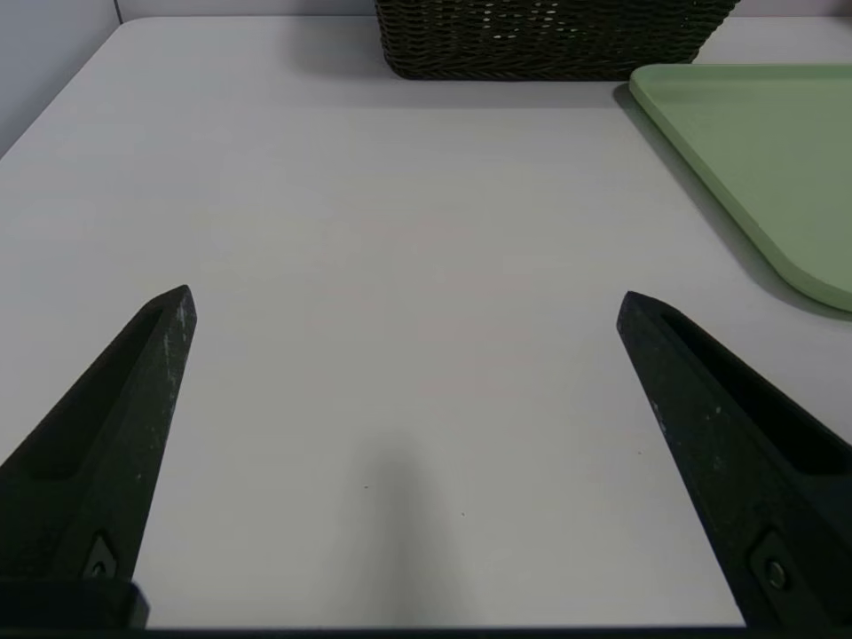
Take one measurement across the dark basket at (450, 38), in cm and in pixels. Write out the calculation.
Real size ≈ 23.8 cm
Opposite edges: (382, 39), (706, 39)
Apparent size = 706 - 382 = 324 px
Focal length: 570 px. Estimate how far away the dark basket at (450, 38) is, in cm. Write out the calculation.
Depth = focal length × real size / apparent size = 570 × 23.8 / 324 = 41.9 cm
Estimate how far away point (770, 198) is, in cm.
31.2
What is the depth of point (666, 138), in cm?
36.7
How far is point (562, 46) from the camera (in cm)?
41.6
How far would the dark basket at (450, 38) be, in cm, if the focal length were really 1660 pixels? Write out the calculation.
Depth = focal length × real size / apparent size = 1660 × 23.8 / 324 = 121.9 cm
